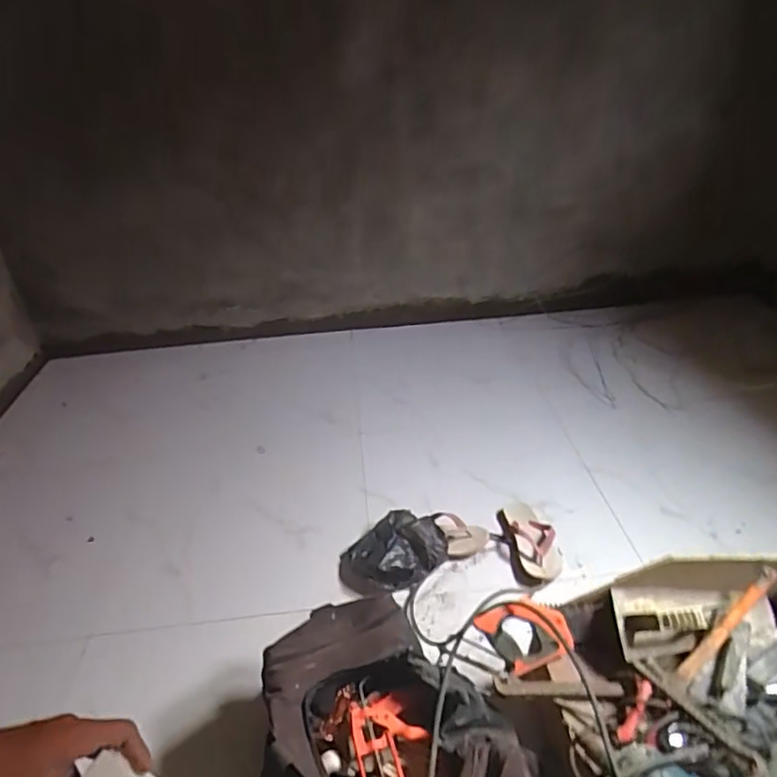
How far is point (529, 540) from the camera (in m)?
1.294
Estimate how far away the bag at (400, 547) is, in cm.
129.3
